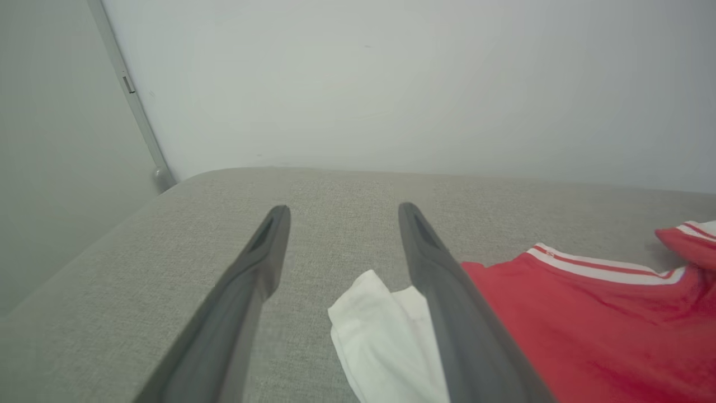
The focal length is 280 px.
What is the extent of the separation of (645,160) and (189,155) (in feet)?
3.38

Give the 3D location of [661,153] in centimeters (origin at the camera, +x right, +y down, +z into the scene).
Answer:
(59.8, -7.8, 50.6)

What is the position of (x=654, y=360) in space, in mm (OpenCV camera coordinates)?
(193, 110, 163)

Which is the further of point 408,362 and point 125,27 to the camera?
point 125,27

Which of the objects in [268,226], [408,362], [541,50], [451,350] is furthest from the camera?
[541,50]

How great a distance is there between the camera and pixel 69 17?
0.48 metres

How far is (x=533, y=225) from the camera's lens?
0.949ft

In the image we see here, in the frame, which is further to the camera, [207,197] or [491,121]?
[491,121]

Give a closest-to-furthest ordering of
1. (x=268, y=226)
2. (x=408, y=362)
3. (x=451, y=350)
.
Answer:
1. (x=451, y=350)
2. (x=268, y=226)
3. (x=408, y=362)

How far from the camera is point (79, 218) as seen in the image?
52.5 centimetres

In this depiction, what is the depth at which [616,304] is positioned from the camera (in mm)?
200

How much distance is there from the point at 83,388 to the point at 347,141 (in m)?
0.53

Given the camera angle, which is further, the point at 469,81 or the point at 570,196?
the point at 469,81

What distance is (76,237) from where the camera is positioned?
1.709 feet

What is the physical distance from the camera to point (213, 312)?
63mm

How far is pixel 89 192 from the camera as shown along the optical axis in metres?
0.54

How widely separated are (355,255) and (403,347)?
0.319 feet

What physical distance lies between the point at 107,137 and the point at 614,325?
84.9cm

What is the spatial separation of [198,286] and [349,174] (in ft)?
0.81

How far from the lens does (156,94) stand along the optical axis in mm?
621

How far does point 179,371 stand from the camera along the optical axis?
0.168 feet

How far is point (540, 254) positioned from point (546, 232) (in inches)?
2.02

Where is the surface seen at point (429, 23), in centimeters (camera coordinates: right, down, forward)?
(12.4, -29.4, 46.6)
